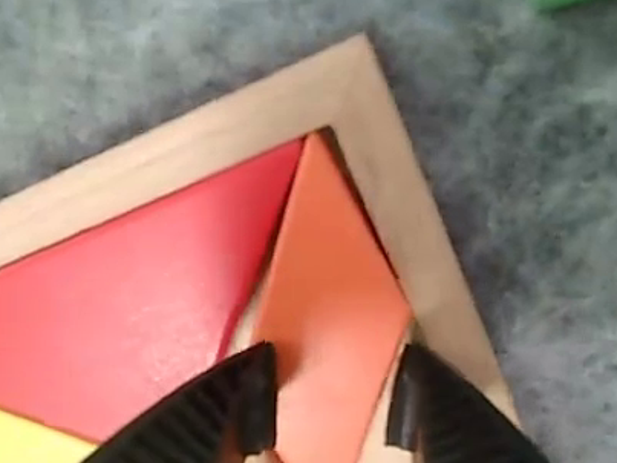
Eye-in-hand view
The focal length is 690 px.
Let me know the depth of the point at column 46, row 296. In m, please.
about 0.125m
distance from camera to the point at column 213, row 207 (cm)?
about 11.6cm
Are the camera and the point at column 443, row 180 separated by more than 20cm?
nope
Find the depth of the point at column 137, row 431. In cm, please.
about 9.9cm
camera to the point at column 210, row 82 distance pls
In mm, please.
about 114mm
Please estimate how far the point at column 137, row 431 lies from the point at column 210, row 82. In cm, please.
about 5.6cm
